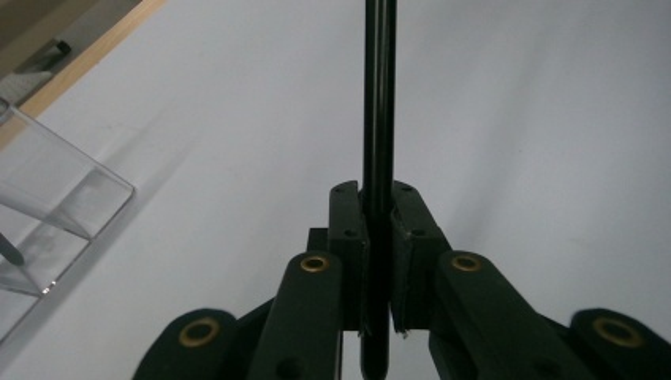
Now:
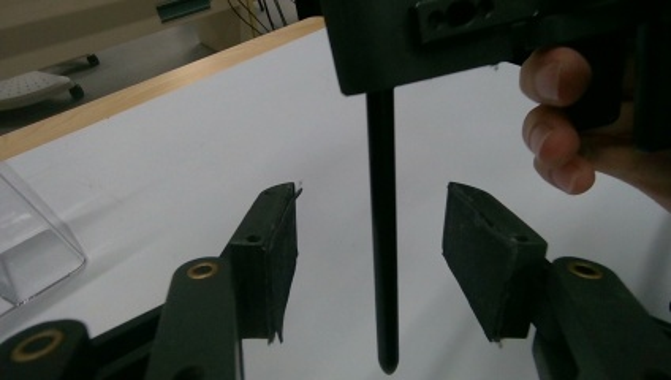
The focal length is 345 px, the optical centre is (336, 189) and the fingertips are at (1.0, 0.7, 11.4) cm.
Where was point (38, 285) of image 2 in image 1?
[103, 219]
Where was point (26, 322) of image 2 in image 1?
[102, 255]
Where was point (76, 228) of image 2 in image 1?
[114, 165]
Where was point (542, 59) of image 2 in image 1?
out of view
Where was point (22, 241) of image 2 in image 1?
[72, 186]
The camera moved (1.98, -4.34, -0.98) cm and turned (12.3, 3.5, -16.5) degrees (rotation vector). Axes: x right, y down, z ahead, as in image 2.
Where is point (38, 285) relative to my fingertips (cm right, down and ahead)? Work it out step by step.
Match in image 1: (103, 219)
Lens distortion: small
With the camera's turn undone = (103, 219) rotated by (-12.3, -3.5, 16.5) degrees = (56, 221)
Parallax in y = 221 − 285 = -64 px
Pixels from centre = 221 − 189 = 32 px
Depth = (focal length × move down − pixels from centre × move ahead) / parallax = (345 × (-4.34) − 32 × (-0.98)) / (-64) = (-1497.3 − (-31.36)) / (-64) = -1465.94 / (-64) = 22.9 cm
Right of the camera ≈ -20.0 cm
Down from the camera ≈ 6.5 cm
From the fingertips = (right, down, depth) − fingertips = (-20.0, 6.5, 22.9) − (1.0, 0.7, 11.4) = (-21.0, 5.8, 11.5) cm
Would closing now pinch that exact spot? no
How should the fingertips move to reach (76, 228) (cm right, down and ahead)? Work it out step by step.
Match in image 1: (114, 165)
Lens distortion: small
With the camera's turn undone = (114, 165) rotated by (-12.3, -3.5, 16.5) degrees = (92, 172)
Parallax in y = 172 − 228 = -56 px
Pixels from centre = 172 − 189 = -17 px
Depth = (focal length × move down − pixels from centre × move ahead) / parallax = (345 × (-4.34) − (-17) × (-0.98)) / (-56) = (-1497.3 − 16.66) / (-56) = -1513.96 / (-56) = 27.0 cm
Right of the camera ≈ -20.5 cm
Down from the camera ≈ 3.1 cm
From the fingertips = (right, down, depth) − fingertips = (-20.5, 3.1, 27.0) − (1.0, 0.7, 11.4) = (-21.5, 2.4, 15.6) cm
Would closing now pinch that exact spot? no
